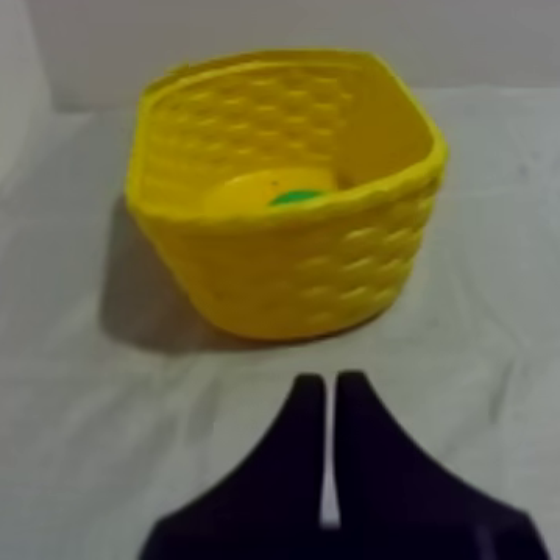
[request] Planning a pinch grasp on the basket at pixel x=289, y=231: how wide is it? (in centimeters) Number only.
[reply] 17.7
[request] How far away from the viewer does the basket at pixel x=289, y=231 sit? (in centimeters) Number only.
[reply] 31.2
